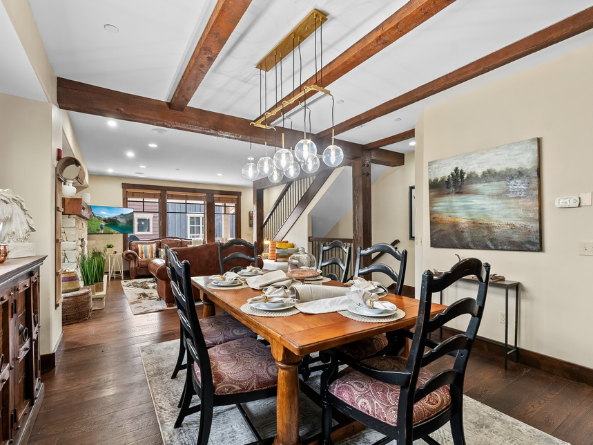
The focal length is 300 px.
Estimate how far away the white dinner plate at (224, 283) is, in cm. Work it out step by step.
Opposite edges: (211, 284), (242, 282)
True size ~ 23.3 cm
Apparent size = sqrt((242 - 211)**2 + (284 - 282)**2) = 31 px
Distance from the camera = focal length * true size / apparent size = 300 * 23.3 / 31 = 225.5 cm
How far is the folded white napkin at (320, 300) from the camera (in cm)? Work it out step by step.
Opposite edges: (289, 290), (350, 290)
True size ~ 34.4 cm
Apparent size = 350 - 289 = 61 px
Distance from the camera = focal length * true size / apparent size = 300 * 34.4 / 61 = 169.2 cm
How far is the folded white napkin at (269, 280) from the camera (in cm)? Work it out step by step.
Opposite edges: (248, 285), (285, 274)
True size ~ 28.0 cm
Apparent size = sqrt((285 - 248)**2 + (285 - 274)**2) = 39 px
Distance from the camera = focal length * true size / apparent size = 300 * 28.0 / 39 = 215.4 cm
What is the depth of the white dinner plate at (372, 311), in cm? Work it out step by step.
Opposite edges: (347, 309), (396, 311)
True size ~ 23.3 cm
Apparent size = sqrt((396 - 347)**2 + (311 - 309)**2) = 49 px
Distance from the camera = focal length * true size / apparent size = 300 * 23.3 / 49 = 142.7 cm
